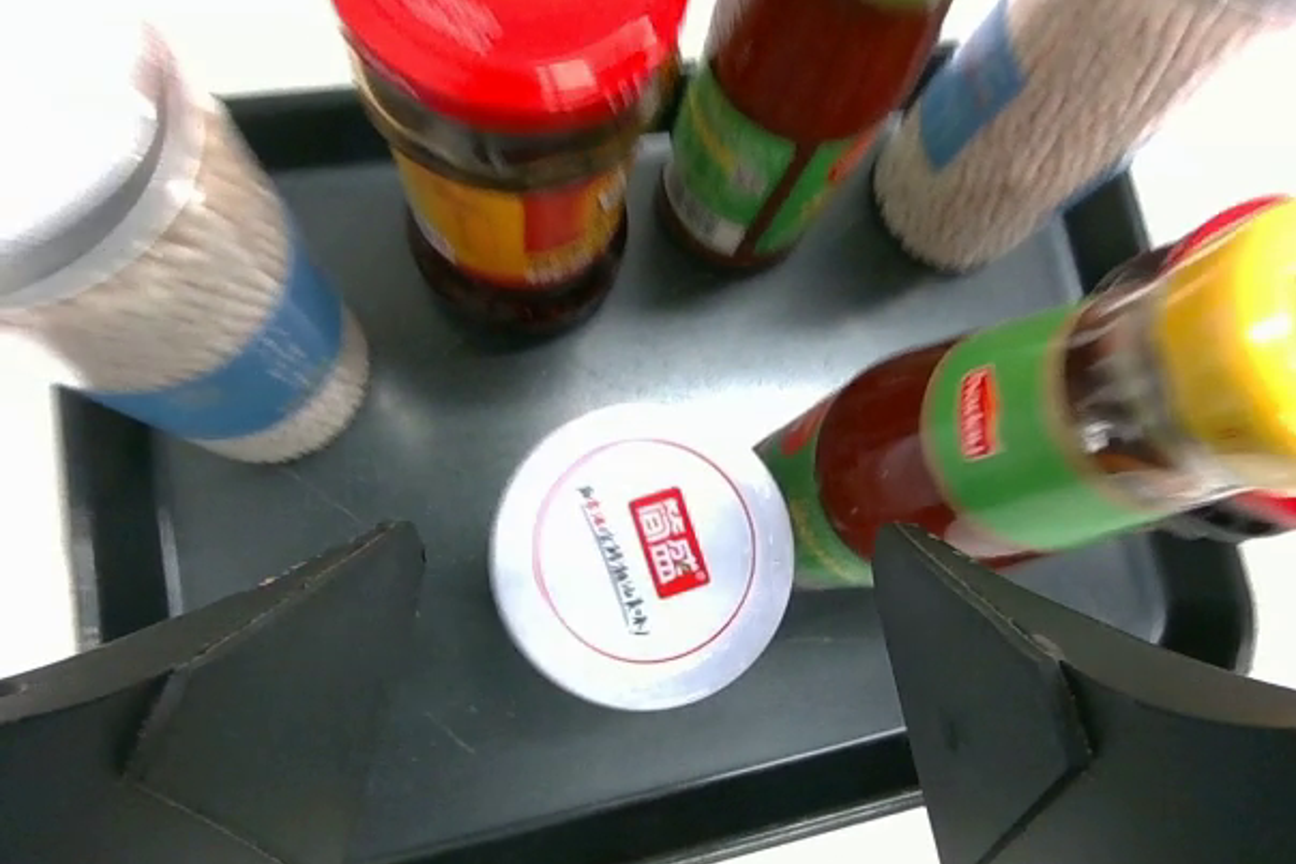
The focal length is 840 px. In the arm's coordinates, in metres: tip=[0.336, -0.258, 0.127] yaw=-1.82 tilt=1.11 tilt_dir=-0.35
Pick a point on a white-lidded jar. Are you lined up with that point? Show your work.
White-lidded jar: pixel (640, 534)
Where the gripper would land, going straight down: (630, 551)
Error right in the image ≈ 0.002 m
Error up in the image ≈ 0.004 m
Image right, in the arm's axes = (cos(yaw), sin(yaw)) = (cos(-1.82), sin(-1.82)) = (-0.247, -0.969)
Image up, in the arm's axes = (-sin(yaw), cos(yaw)) = (0.969, -0.247)
Move = error right × image right + error up × image up = 0.002 × (-0.247, -0.969) + 0.004 × (0.969, -0.247) = (0.003, -0.003) m
Goal = tip + move = (0.336, -0.258) + (0.003, -0.003) = (0.339, -0.261) m
Distance to move = √(0.003² + (-0.003)²) = 0.004 m
Lined up (within 0.02 m)? 0.004 < 0.02, so yes
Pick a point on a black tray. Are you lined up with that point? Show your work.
Black tray: pixel (518, 800)
Where the gripper would land, going straight down: (630, 551)
Error right in the image ≈ -0.018 m
Error up in the image ≈ -0.063 m
Image right, in the arm's axes = (cos(yaw), sin(yaw)) = (cos(-1.82), sin(-1.82)) = (-0.247, -0.969)
Image up, in the arm's axes = (-sin(yaw), cos(yaw)) = (0.969, -0.247)
Move = error right × image right + error up × image up = -0.018 × (-0.247, -0.969) + (-0.063) × (0.969, -0.247) = (-0.057, 0.033) m
Goal = tip + move = (0.336, -0.258) + (-0.057, 0.033) = (0.279, -0.225) m
Distance to move = √((-0.057)² + 0.033²) = 0.066 m
Lined up (within 0.02 m)? 0.066 ≥ 0.02, so no
